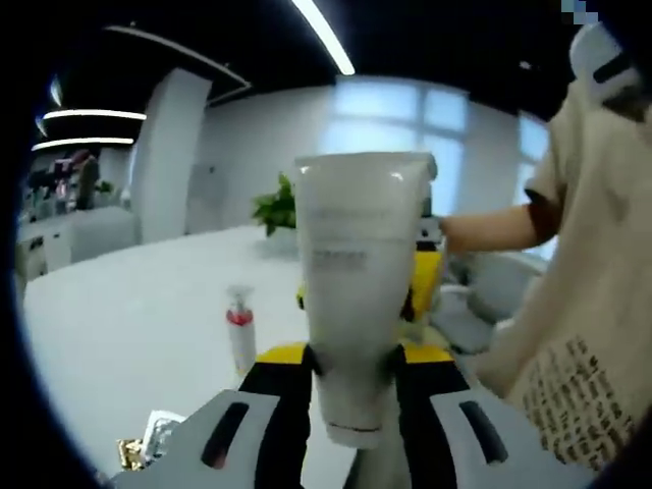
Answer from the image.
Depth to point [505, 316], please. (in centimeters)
115.2 centimeters
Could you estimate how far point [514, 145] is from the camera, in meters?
1.688 meters
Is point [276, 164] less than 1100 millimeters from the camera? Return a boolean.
false
